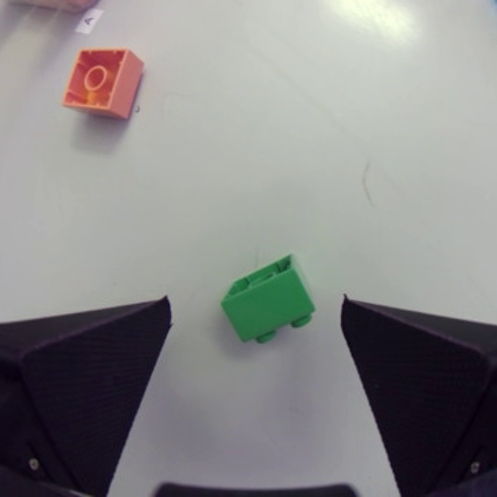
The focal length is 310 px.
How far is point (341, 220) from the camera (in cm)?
14.1
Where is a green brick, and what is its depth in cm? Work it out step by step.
Position in the image: (268, 300)
Endpoints: (229, 320), (304, 286)
Span in the image = √((304 - 229)² + (320 - 286)²) = 82 px
Actual span ≈ 3.2 cm
Distance = focal length · actual span / span in the image = 310 · 3.2 / 82 = 12.1 cm
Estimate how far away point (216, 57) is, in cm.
14.0
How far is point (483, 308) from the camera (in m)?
0.136
